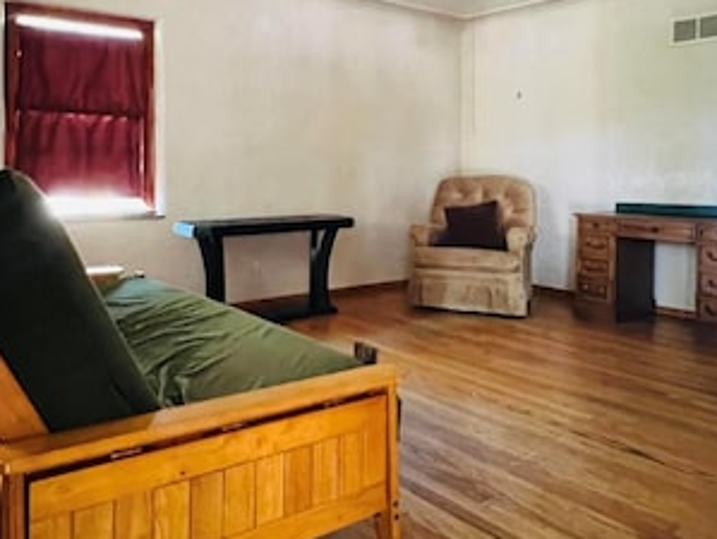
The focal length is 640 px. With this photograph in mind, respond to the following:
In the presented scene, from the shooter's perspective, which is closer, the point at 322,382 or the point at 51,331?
the point at 51,331

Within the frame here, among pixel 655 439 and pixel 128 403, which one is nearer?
pixel 128 403

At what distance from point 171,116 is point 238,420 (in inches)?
141

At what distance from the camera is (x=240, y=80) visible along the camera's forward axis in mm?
4771

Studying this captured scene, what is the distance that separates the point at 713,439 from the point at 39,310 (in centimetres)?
257

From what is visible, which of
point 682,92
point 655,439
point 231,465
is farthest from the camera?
point 682,92

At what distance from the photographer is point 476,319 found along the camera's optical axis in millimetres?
4712

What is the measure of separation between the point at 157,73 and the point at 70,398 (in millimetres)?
3662

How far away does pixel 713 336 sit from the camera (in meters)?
4.16

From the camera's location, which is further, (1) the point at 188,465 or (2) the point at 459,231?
(2) the point at 459,231

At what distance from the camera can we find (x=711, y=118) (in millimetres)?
4504

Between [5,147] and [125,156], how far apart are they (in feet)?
2.42

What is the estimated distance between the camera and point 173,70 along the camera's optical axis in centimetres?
445

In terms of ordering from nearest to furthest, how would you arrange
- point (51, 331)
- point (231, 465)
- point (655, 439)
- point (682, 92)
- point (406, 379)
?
1. point (51, 331)
2. point (231, 465)
3. point (655, 439)
4. point (406, 379)
5. point (682, 92)

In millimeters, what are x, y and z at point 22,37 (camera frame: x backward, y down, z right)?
(-3906, -1465, -2085)

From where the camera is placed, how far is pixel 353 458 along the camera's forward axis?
1.61 meters

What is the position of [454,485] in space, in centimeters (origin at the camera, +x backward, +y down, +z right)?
(-232, 72, 33)

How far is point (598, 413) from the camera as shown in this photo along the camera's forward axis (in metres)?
2.95

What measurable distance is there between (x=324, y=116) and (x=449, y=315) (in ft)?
6.30

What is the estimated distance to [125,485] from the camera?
4.22 ft

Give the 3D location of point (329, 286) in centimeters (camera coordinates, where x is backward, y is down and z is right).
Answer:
(-552, 10, -23)

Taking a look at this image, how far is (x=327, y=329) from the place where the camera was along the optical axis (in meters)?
4.48

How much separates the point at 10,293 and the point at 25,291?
22 millimetres
